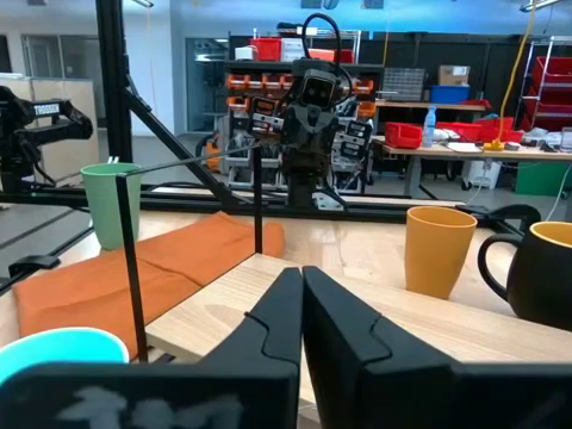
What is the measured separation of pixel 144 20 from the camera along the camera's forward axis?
4971 millimetres

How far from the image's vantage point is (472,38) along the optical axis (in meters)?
4.168

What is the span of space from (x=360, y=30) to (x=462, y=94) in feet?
4.433

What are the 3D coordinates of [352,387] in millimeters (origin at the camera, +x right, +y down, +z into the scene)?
(11, 28, 63)

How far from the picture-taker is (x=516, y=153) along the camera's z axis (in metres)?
2.287

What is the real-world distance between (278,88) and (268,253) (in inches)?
74.42

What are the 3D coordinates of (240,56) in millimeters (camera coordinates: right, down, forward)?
(-280, -950, 2310)

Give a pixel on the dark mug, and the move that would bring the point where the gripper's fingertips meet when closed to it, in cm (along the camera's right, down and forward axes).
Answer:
[563,277], offset (26.6, 4.2, 28.0)

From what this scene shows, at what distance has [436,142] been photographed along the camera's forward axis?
2.411 m

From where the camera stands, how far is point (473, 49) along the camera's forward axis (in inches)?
163.91

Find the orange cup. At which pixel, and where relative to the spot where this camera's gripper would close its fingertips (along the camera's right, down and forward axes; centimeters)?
[440, 249], offset (17.3, 2.1, 34.6)

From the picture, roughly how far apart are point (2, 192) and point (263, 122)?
1.954 feet

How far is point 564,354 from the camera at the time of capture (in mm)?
326

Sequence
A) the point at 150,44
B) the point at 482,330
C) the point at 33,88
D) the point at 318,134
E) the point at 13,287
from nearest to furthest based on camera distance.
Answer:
the point at 482,330, the point at 13,287, the point at 318,134, the point at 33,88, the point at 150,44

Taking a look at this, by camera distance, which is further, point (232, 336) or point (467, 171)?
point (467, 171)

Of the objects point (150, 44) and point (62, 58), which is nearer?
point (62, 58)

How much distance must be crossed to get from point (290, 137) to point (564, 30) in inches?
191.00

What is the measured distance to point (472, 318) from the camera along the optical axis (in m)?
0.368

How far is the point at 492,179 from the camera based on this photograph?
407.1cm
